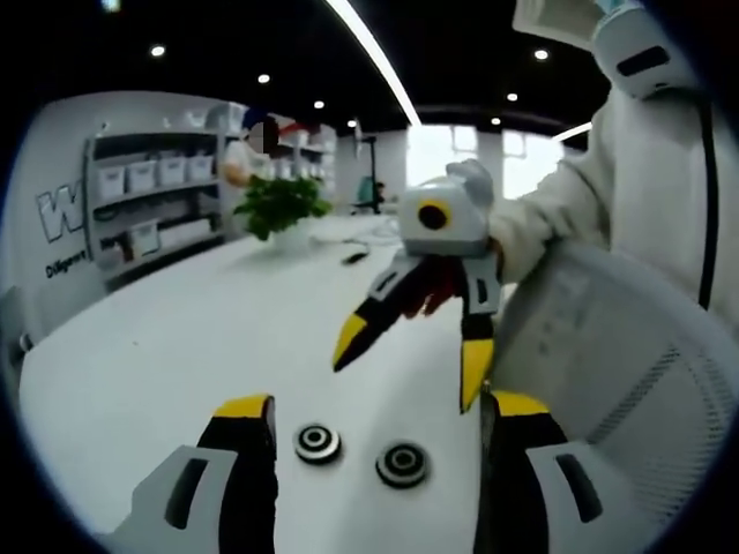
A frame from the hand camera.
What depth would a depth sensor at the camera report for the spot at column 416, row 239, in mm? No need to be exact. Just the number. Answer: 214
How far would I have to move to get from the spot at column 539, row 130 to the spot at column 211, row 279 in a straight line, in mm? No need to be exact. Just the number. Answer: 5858
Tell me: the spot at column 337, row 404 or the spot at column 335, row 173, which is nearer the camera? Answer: spot at column 337, row 404
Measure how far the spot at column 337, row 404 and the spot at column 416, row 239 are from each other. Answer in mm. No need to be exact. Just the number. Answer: 192
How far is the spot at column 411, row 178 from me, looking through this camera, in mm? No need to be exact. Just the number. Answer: 4732
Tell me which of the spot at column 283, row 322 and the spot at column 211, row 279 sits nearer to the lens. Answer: spot at column 283, row 322
